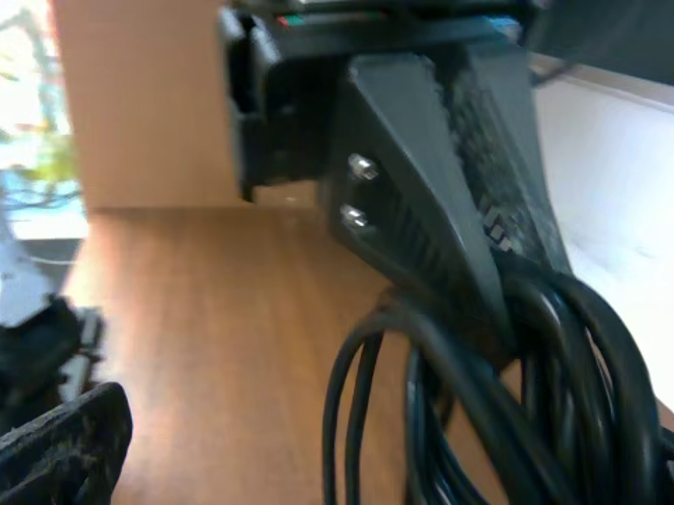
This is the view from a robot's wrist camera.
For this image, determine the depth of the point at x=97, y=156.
That's 867 mm.
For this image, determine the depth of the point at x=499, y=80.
That's 116 mm.
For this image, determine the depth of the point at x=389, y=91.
That's 108 mm.
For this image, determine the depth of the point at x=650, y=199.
That's 634 mm.
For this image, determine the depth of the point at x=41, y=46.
That's 2109 mm.
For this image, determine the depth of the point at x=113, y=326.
That's 630 mm.
